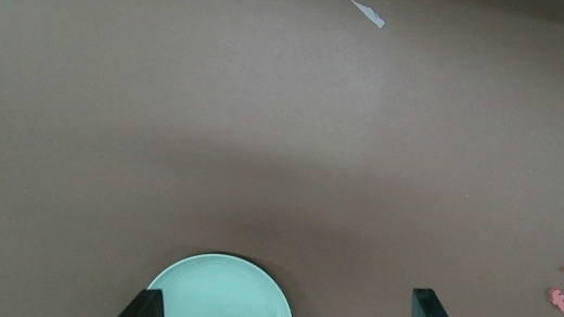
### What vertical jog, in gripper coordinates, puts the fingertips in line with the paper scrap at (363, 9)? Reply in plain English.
The up/down move of the end effector in its own frame that lines it up with the paper scrap at (363, 9) is 0.193 metres up.

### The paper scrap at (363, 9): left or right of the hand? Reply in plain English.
The lateral correction needed for the paper scrap at (363, 9) is to the right.

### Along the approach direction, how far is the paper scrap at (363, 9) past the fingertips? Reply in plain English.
The axial distance from the jaws to the paper scrap at (363, 9) is 0.383 metres.

